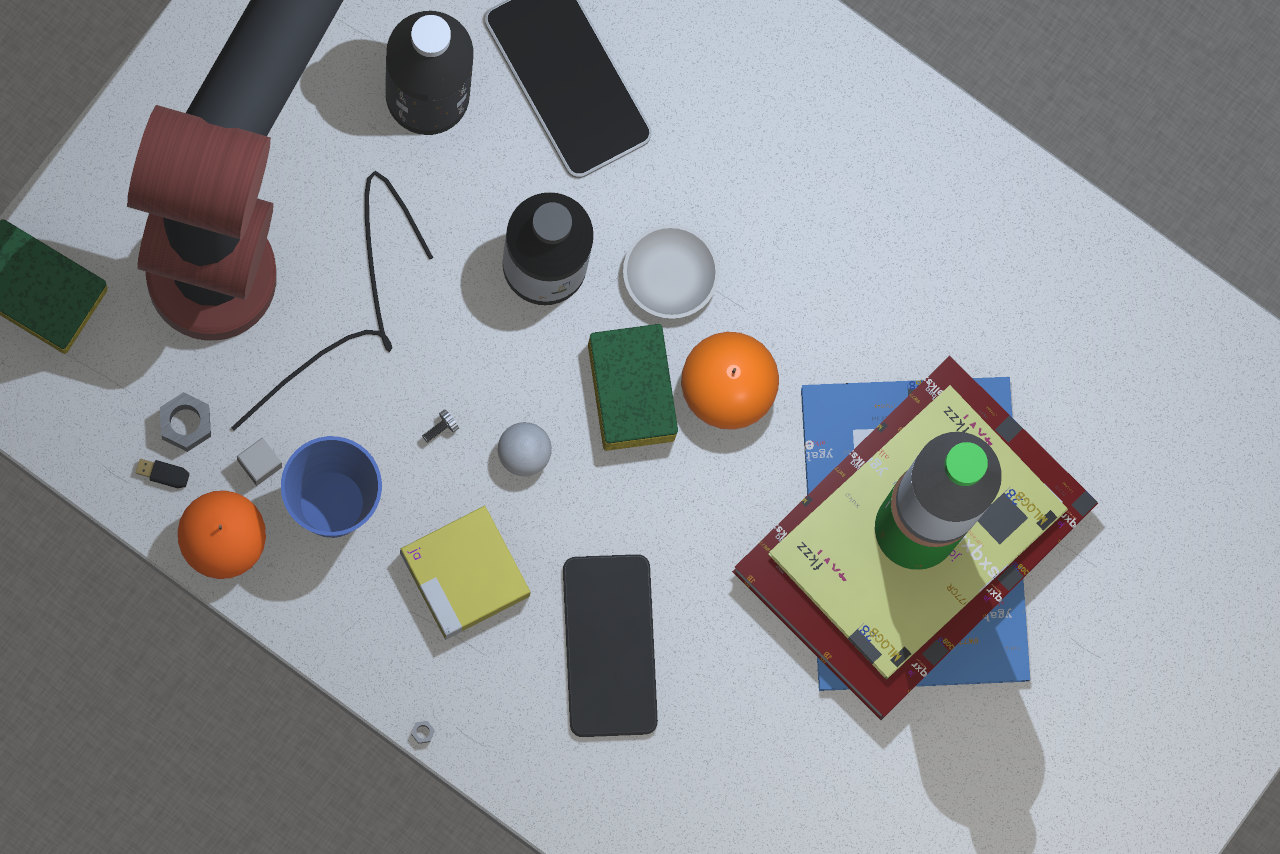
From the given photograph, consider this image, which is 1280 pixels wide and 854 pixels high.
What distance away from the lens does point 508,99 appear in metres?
3.693

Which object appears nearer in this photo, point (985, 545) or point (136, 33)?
point (985, 545)

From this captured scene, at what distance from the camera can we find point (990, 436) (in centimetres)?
361.7

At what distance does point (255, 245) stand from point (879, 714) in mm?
617

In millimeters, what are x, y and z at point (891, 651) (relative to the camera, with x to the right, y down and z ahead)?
(196, 175, 3581)

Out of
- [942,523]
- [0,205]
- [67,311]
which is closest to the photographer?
[942,523]

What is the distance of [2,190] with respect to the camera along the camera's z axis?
459.4cm

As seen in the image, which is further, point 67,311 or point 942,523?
point 67,311

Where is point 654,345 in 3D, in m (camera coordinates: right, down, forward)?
(0.011, -0.064, 3.624)

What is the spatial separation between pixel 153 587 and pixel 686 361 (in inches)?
42.08

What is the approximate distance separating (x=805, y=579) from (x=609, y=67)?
1.476 feet

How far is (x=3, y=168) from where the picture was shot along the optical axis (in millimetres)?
4598

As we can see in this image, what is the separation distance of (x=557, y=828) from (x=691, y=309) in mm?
426

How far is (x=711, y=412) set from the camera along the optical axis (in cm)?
360.1

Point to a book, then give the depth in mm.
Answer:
[892,592], 3590 mm

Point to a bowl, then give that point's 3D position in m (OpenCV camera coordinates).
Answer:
(671, 271), at (0.025, -0.124, 3.671)

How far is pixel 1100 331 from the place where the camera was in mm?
3688

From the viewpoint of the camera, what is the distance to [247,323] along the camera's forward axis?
11.872 ft

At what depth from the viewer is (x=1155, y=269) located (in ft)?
12.139
